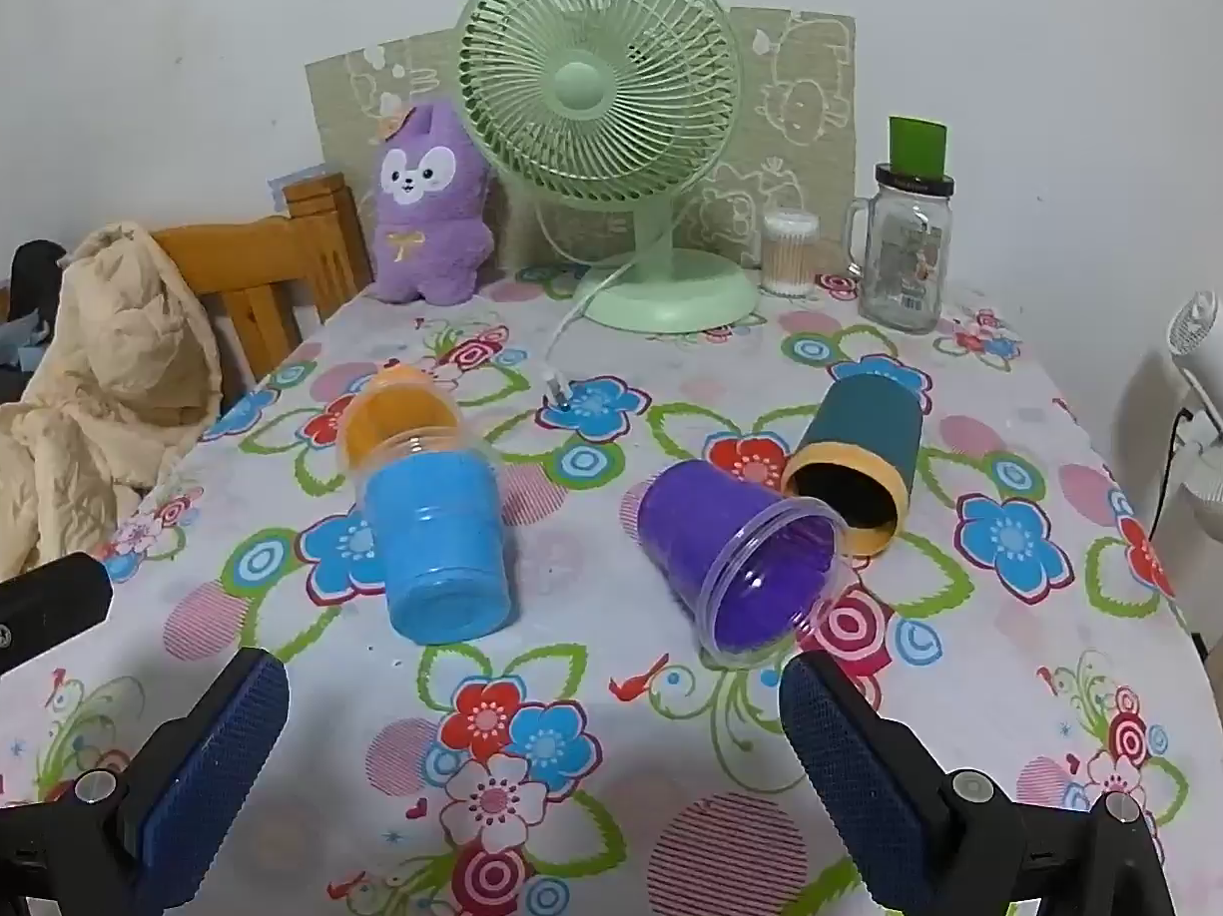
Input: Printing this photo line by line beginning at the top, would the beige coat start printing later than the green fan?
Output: Yes.
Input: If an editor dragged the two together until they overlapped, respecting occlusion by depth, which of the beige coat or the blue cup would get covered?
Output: The beige coat.
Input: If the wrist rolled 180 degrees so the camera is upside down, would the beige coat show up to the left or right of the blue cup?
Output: Right.
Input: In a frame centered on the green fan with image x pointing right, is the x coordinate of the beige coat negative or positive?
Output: Negative.
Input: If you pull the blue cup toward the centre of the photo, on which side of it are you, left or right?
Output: Right.
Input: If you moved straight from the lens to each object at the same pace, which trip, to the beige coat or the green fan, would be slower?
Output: The beige coat.
